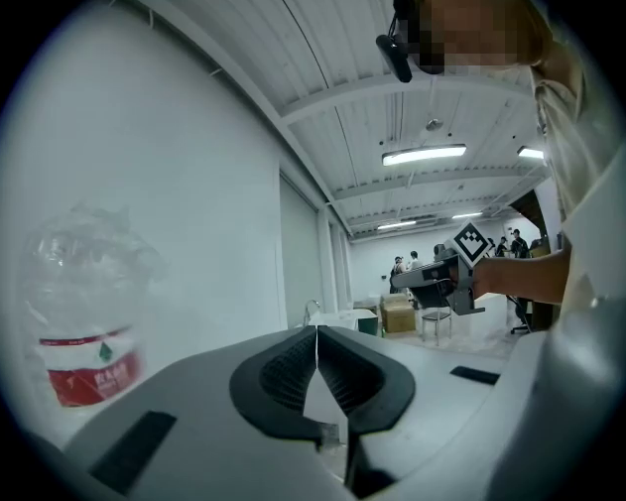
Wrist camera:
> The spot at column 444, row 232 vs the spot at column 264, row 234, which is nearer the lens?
the spot at column 264, row 234
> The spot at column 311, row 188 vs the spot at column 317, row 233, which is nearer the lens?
the spot at column 311, row 188
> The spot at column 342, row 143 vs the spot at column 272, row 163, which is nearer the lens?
the spot at column 272, row 163
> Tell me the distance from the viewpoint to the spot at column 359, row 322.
1.85 m
